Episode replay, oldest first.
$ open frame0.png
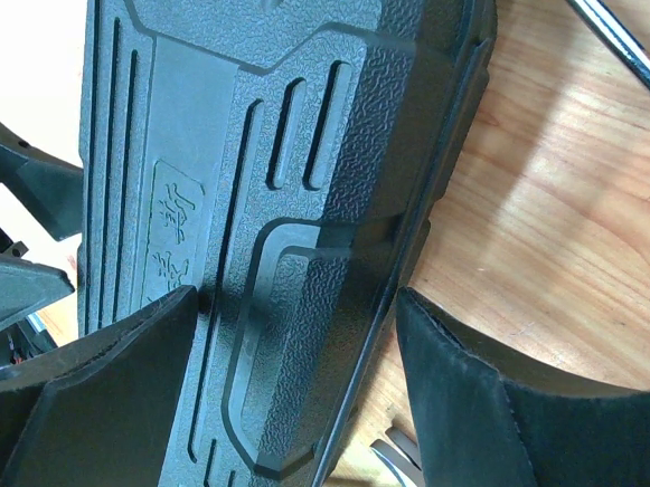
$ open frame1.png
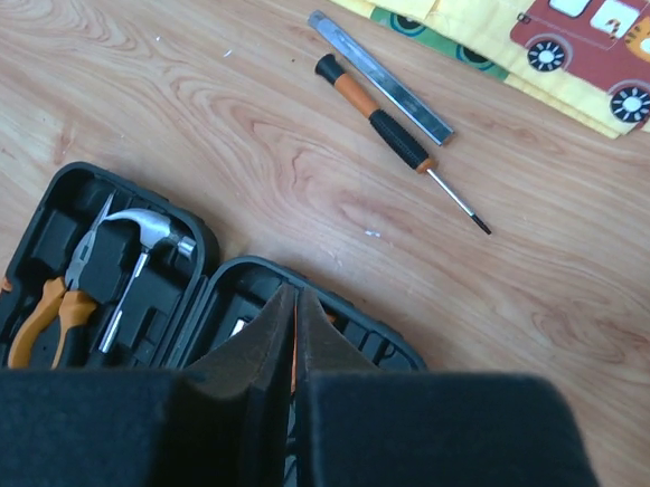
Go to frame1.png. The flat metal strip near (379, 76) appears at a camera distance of 264mm.
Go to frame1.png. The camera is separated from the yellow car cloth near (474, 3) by 246mm.
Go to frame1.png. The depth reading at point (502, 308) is 240mm.
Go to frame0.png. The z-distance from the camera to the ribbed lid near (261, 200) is 119mm.
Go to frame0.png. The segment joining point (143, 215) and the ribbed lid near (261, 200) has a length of 66mm.
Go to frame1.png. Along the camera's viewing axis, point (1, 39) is 375mm out.
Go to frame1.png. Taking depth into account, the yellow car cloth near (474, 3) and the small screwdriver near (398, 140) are 87mm apart.
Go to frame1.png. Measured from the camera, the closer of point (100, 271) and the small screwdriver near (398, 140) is the small screwdriver near (398, 140).
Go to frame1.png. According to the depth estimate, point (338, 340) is 97mm from the camera.
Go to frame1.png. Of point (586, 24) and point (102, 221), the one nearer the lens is point (586, 24).
